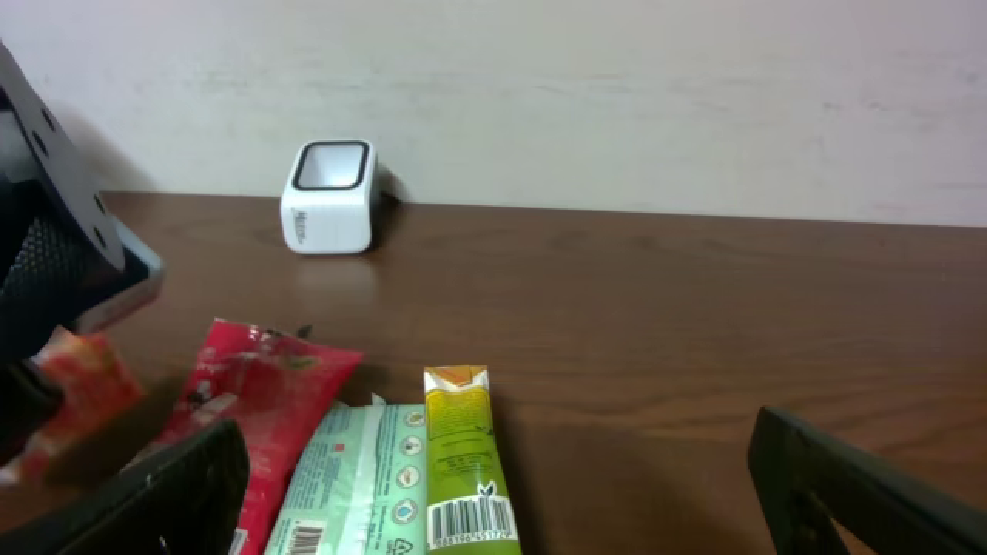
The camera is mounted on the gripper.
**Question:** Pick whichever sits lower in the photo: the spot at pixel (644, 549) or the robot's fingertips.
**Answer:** The spot at pixel (644, 549) is lower in the photo.

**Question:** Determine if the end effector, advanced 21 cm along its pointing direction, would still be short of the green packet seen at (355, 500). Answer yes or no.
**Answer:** no

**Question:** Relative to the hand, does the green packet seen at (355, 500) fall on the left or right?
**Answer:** To line up with the green packet seen at (355, 500), the gripper must shift left.

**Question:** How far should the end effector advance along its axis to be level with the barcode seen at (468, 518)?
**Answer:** In the pointing direction, the distance still to close between the jaws and the barcode seen at (468, 518) is 70 mm.

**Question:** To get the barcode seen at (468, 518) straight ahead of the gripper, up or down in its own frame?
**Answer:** For pointing at the barcode seen at (468, 518), the required vertical shift in gripper coordinates is down.

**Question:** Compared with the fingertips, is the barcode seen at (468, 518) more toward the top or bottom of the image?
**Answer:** The barcode seen at (468, 518) is nearer the bottom of the image than the fingertips.

